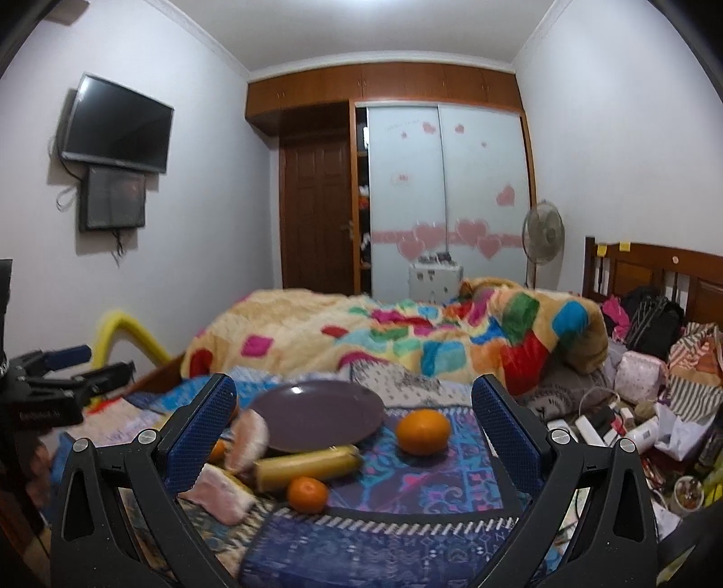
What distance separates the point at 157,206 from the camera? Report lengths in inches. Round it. Approx. 50 inches.
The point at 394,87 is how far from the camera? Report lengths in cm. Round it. Approx. 184 centimetres.
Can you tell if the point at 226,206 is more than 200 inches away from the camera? No.
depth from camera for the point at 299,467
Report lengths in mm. Approx. 229 millimetres.
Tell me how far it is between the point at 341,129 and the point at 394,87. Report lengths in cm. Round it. Approx. 82 centimetres.
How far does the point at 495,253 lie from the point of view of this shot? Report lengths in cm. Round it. Approx. 202 centimetres.
